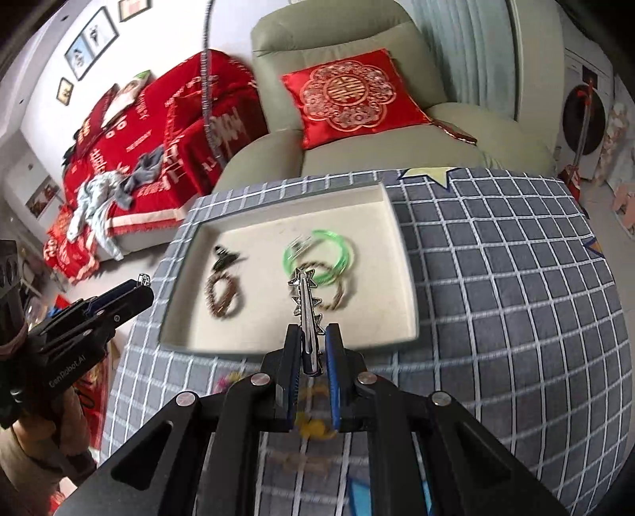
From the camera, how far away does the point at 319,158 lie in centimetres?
64.4

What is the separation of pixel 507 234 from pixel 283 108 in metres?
0.92

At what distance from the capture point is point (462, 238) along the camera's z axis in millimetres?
253

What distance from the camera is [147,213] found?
0.96m

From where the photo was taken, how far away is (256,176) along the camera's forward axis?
57.8cm

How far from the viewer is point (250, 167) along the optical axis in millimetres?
611

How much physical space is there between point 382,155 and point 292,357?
589mm

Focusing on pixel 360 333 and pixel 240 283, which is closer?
pixel 360 333

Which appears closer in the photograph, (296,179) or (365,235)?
(365,235)

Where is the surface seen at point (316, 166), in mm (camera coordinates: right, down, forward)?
(14, -288, 627)

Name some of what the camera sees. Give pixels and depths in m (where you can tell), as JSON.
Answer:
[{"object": "checked grey cloth", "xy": [496, 278], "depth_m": 0.211}, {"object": "silver star hair clip", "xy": [306, 306], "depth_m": 0.135}, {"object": "brown bracelet", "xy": [222, 294]}]

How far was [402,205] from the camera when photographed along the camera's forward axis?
30.8cm

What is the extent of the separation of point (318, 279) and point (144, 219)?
1.13m

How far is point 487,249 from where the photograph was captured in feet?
0.77

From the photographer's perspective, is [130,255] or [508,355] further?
[130,255]

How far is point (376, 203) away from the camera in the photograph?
0.32 meters

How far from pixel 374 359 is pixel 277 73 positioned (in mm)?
1048

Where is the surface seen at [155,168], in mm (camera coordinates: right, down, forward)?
(-758, -498, 939)
